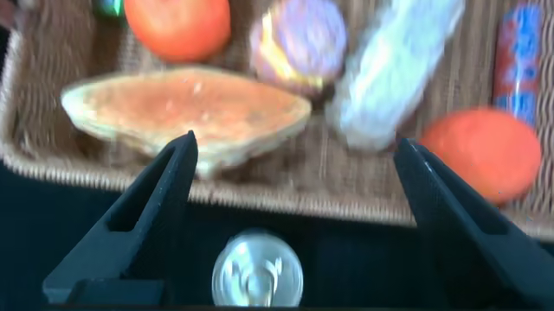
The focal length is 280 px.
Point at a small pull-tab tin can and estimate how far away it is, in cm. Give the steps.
Pixel: (258, 276)
Opposite edges: (214, 268), (301, 268)
Span in pixels = 301 - 214 = 87 px
Physical span ≈ 6.5 cm
Depth = focal length × physical span / span in pixels = 280 × 6.5 / 87 = 20.9 cm
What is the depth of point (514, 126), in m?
0.187
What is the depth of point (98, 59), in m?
0.237
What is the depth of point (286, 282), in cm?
20.7
